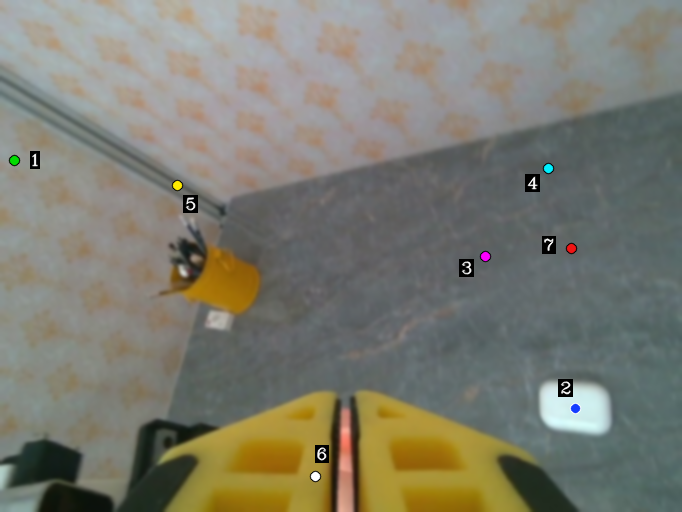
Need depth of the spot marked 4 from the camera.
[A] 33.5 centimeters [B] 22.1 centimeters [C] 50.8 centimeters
[C] 50.8 centimeters

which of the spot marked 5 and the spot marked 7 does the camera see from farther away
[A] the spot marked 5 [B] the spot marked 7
[A] the spot marked 5

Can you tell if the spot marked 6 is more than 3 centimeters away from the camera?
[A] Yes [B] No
[A] Yes

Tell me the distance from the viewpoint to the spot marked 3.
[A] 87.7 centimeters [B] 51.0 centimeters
[B] 51.0 centimeters

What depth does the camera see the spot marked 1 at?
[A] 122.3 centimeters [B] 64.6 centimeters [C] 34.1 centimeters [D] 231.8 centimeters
[B] 64.6 centimeters

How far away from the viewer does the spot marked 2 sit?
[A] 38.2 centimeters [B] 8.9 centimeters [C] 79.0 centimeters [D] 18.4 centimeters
[A] 38.2 centimeters

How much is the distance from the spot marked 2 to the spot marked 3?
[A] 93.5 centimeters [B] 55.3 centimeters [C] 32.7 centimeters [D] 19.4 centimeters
[D] 19.4 centimeters

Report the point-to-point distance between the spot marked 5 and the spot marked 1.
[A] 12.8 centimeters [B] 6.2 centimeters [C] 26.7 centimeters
[C] 26.7 centimeters

